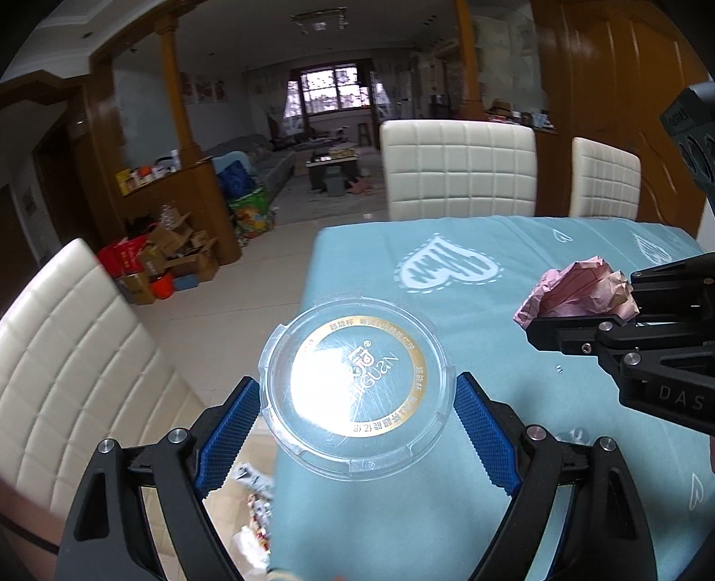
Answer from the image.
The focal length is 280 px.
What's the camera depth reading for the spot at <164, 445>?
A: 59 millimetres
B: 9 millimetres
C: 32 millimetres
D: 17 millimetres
A: 59 millimetres
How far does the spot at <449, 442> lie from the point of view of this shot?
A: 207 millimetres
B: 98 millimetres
A: 207 millimetres
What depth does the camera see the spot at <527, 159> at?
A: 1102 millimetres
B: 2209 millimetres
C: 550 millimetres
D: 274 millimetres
C: 550 millimetres
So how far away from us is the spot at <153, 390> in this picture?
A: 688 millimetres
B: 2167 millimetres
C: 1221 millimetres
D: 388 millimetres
D: 388 millimetres
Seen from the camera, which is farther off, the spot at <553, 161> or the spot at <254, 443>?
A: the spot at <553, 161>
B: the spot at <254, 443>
A: the spot at <553, 161>
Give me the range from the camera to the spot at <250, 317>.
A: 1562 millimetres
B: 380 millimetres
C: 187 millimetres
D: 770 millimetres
A: 1562 millimetres
